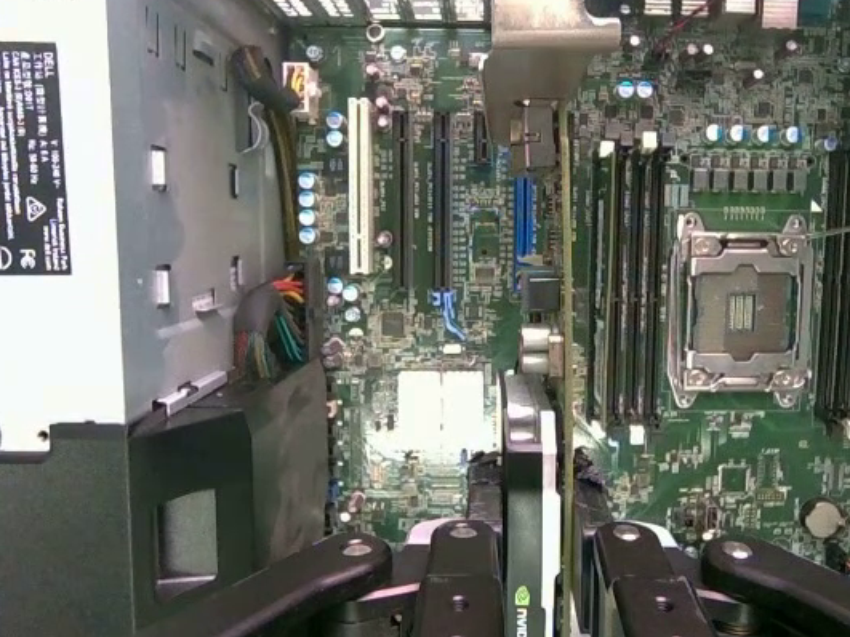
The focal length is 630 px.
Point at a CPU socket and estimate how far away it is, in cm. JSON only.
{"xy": [740, 287], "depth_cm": 32.9}
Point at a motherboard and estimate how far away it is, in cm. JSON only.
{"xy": [745, 172], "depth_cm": 32.2}
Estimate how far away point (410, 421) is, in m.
0.329
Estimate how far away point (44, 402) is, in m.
0.181
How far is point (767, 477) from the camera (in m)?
0.342
